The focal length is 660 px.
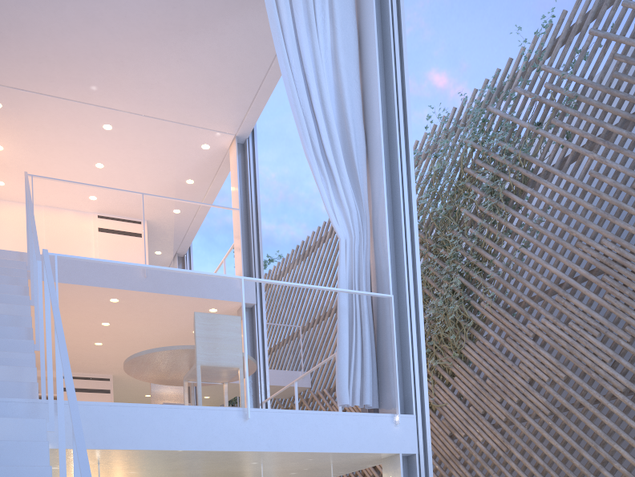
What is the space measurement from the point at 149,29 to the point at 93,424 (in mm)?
2717

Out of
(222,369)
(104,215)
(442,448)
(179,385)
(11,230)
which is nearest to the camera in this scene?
(222,369)

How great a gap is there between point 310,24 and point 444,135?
2482 mm

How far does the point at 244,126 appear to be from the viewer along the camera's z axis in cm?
515

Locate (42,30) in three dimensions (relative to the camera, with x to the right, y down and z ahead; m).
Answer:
(-1.50, -1.03, 4.31)

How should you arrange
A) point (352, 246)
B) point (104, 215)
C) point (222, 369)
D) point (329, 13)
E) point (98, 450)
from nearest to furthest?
point (98, 450) → point (222, 369) → point (352, 246) → point (329, 13) → point (104, 215)

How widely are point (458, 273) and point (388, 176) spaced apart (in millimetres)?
2225

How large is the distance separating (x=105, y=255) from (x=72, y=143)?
3.31ft

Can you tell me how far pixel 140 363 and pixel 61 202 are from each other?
10.6ft

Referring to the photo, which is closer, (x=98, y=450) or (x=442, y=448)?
(x=98, y=450)

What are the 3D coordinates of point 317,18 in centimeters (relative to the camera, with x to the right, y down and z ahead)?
(0, -87, 347)

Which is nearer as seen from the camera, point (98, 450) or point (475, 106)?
point (98, 450)

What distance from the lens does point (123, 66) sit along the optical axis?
15.0ft

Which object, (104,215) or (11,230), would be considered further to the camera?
(104,215)

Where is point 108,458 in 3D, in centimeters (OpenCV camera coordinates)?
(-78, 75, 234)

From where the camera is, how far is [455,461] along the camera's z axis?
480cm

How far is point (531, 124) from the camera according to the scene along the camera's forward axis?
5.13m

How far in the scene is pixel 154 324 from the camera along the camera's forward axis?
4982mm

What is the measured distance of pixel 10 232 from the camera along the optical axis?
222 inches

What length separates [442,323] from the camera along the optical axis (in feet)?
17.5

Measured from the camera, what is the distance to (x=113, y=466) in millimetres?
2548

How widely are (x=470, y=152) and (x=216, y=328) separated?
3.40 m

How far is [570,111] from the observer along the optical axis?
188 inches
